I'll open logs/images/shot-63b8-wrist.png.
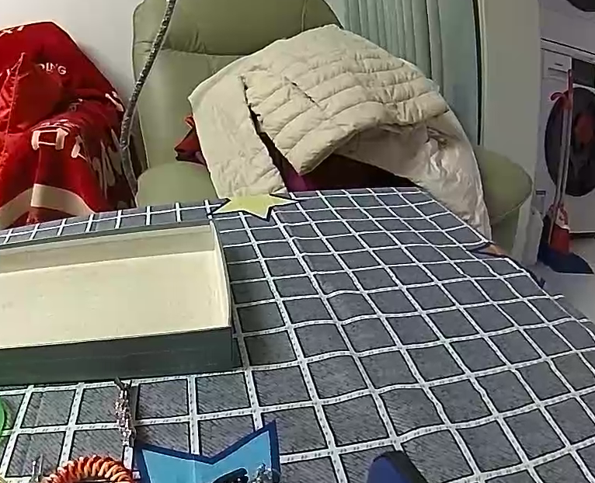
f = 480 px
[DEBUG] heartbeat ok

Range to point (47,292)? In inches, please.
16.3 in
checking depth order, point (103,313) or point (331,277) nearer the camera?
point (103,313)
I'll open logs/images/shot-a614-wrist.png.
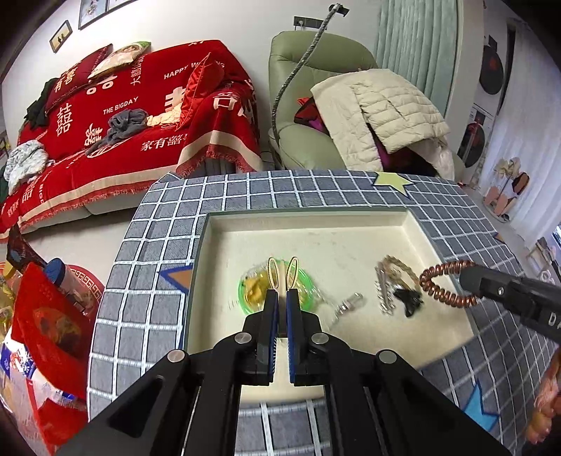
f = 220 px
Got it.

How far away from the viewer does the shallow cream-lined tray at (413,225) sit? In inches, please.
10.9 in
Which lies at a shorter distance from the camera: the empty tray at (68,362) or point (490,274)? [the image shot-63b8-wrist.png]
the empty tray at (68,362)
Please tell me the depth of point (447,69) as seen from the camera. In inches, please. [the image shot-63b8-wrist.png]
54.1 in
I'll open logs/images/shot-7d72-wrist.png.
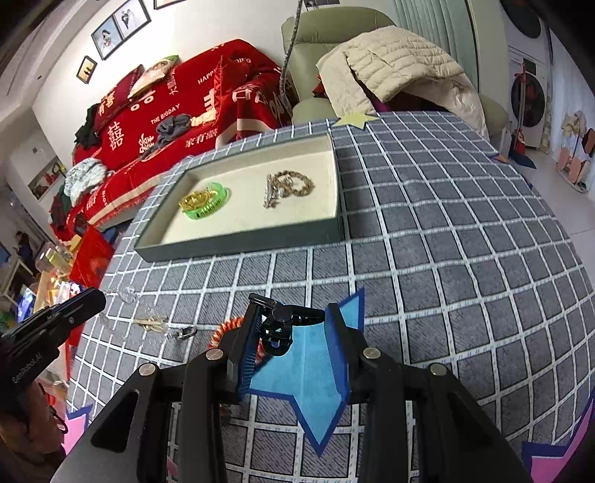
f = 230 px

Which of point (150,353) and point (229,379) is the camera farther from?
point (150,353)
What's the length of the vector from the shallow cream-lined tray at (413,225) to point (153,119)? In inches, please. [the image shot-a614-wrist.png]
53.8 in
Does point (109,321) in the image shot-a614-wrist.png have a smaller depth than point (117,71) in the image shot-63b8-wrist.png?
yes
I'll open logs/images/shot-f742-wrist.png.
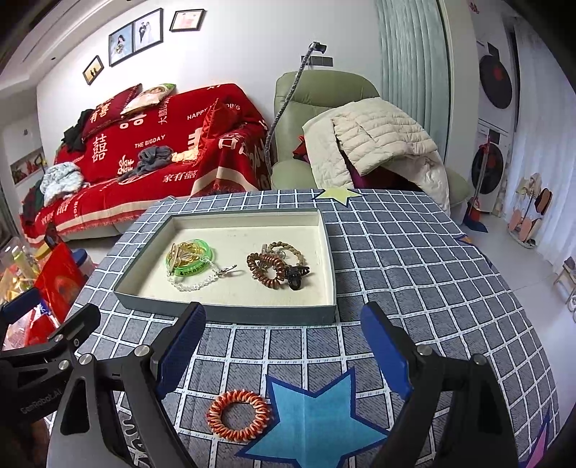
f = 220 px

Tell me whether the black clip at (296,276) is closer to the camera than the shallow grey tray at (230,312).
no
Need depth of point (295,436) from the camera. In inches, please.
5.4 in
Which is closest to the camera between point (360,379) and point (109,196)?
point (360,379)
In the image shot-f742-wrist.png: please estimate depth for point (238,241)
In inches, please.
14.5 in
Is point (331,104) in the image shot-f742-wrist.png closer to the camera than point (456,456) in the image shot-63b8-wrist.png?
no
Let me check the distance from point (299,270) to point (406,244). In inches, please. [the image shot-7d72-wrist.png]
4.3 in
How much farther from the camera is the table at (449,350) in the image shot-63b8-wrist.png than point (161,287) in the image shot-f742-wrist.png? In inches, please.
2.4 in
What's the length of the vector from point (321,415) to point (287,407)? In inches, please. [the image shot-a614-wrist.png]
1.2 in
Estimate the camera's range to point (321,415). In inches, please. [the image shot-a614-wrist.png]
5.5 in
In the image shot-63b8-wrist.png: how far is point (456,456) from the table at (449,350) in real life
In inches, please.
4.3 in
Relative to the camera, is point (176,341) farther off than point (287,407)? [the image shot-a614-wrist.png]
yes
